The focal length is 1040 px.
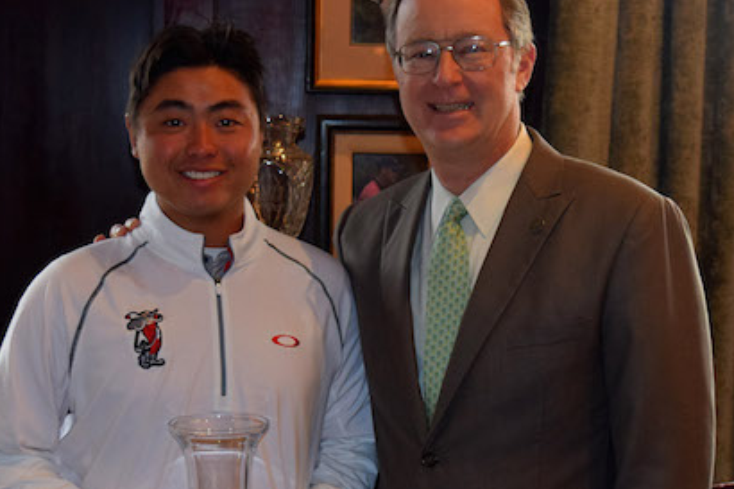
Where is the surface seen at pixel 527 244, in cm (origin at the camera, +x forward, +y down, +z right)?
(156, 0, 24)

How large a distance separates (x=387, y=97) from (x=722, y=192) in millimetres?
927

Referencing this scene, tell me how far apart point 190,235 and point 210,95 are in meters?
0.22

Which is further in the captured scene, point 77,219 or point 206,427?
point 77,219

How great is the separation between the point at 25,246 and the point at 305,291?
4.78 ft

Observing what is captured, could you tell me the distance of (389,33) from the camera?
5.74 ft

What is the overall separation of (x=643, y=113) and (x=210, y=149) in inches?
60.7

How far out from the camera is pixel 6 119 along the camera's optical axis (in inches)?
111

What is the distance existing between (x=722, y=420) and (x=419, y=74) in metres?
1.63

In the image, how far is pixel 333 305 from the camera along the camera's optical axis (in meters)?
1.70

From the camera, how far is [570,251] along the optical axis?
153cm

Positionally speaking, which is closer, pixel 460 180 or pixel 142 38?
pixel 460 180

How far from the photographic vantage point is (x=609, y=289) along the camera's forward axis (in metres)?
1.50

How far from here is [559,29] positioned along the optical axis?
274cm

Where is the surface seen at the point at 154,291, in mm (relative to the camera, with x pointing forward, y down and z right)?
(1575, 71, -322)

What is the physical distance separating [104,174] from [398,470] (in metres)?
1.56

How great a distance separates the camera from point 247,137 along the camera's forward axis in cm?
163

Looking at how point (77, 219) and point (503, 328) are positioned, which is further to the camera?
point (77, 219)

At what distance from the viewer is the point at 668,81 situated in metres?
2.80

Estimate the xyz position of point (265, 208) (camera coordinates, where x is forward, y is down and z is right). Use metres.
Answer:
(2.48, -0.08, -0.24)

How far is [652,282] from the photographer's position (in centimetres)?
147
